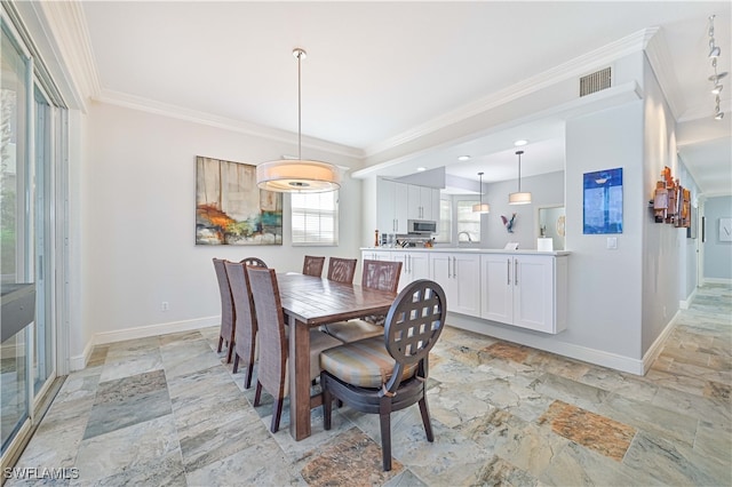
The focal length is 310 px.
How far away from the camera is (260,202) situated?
14.9 feet

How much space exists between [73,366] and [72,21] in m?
2.83

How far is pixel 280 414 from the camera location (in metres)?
1.93

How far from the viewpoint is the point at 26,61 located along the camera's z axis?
6.48 ft

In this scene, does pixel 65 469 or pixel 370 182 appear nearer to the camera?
pixel 65 469

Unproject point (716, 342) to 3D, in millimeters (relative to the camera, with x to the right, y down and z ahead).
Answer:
(4072, 1149, 3580)

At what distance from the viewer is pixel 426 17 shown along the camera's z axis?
237 centimetres

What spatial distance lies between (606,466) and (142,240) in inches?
182

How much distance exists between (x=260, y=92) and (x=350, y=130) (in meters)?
1.57

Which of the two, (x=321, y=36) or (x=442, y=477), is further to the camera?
(x=321, y=36)

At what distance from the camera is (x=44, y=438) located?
1834 millimetres

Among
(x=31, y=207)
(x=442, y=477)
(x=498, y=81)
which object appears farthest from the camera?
(x=498, y=81)

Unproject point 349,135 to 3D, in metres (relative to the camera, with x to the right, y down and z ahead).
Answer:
(-0.27, -1.75, 4.98)

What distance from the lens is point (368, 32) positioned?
2533 mm

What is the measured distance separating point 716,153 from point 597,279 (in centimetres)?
405

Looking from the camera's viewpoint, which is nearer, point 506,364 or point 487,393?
point 487,393

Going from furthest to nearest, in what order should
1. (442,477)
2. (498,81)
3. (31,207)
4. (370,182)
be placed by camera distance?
(370,182)
(498,81)
(31,207)
(442,477)

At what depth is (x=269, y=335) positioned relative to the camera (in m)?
2.00

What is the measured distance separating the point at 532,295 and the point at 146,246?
4403mm

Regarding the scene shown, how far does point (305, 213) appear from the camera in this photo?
16.7 feet

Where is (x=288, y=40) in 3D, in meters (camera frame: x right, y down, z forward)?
(-0.66, -1.74, 2.64)

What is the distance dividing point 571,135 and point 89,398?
4.72m

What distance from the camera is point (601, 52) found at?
2.74 m
